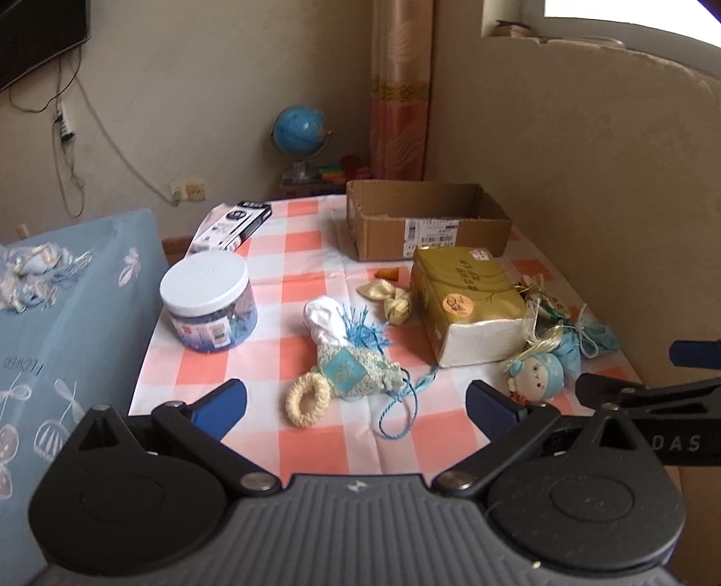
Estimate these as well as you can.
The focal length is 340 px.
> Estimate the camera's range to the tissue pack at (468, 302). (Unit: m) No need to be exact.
roughly 0.31 m
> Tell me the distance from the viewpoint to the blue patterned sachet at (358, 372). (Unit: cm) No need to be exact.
roughly 29 cm
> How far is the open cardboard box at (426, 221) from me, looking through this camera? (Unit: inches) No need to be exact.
roughly 17 in
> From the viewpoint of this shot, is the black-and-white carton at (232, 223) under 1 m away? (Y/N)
Y
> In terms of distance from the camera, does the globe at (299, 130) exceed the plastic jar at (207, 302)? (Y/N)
Y
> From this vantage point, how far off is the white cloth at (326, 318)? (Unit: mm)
roughly 322 mm
